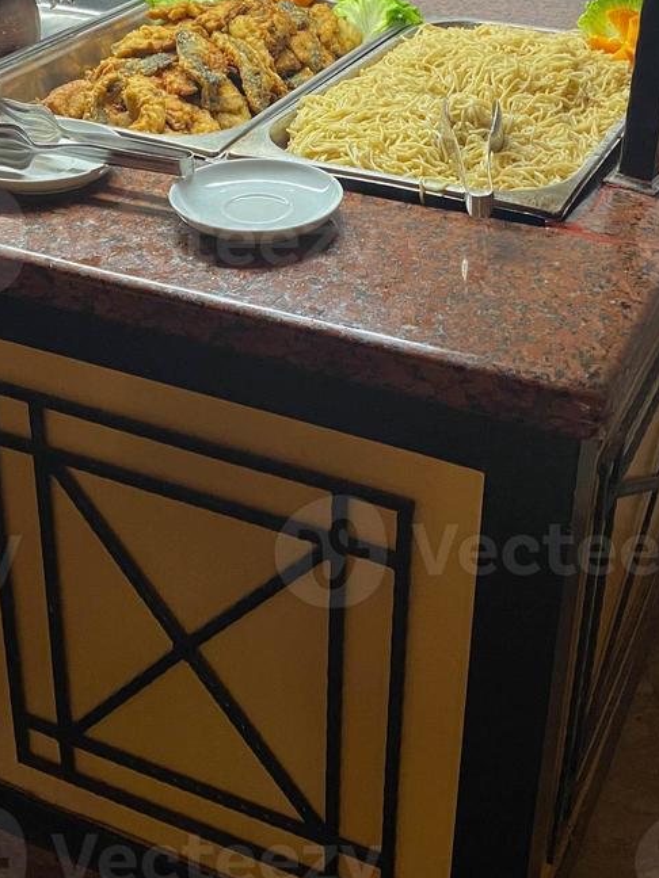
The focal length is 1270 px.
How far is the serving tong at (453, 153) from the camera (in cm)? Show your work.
Edges: (492, 105), (491, 214)
Actual size ≈ 12.5 cm
Apparent size = √((492 - 491)² + (214 - 105)²) = 109 px
Distance = focal length · actual size / apparent size = 1270 · 12.5 / 109 = 145.6 cm
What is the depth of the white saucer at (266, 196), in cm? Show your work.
Edges: (167, 198), (343, 198)
Actual size ≈ 18.4 cm
Apparent size = 343 - 167 = 176 px
Distance = focal length · actual size / apparent size = 1270 · 18.4 / 176 = 132.8 cm
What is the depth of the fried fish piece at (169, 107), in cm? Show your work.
Edges: (126, 85), (218, 131)
Actual size ≈ 12.8 cm
Apparent size = √((218 - 126)² + (131 - 85)²) = 103 px
Distance = focal length · actual size / apparent size = 1270 · 12.8 / 103 = 157.8 cm
